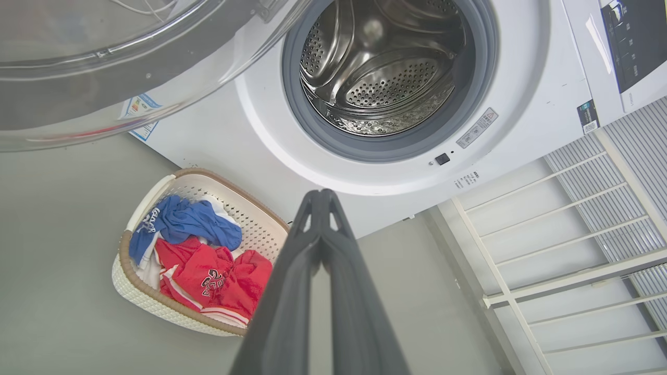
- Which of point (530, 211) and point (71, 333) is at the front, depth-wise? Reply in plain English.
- Between point (71, 333) and point (530, 211), the nearer to the camera turns out to be point (71, 333).
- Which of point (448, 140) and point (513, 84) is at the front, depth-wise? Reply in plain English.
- Between point (513, 84) and point (448, 140), the nearer to the camera turns out to be point (513, 84).
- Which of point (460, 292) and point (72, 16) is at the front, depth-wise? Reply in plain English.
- Between point (72, 16) and point (460, 292), the nearer to the camera turns out to be point (72, 16).
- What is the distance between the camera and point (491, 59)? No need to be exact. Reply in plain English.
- In camera coordinates, point (491, 59) has a depth of 384 mm.
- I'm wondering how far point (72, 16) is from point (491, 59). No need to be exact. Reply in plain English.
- Measured point to point, point (491, 59) and point (72, 16) are 495 mm apart.
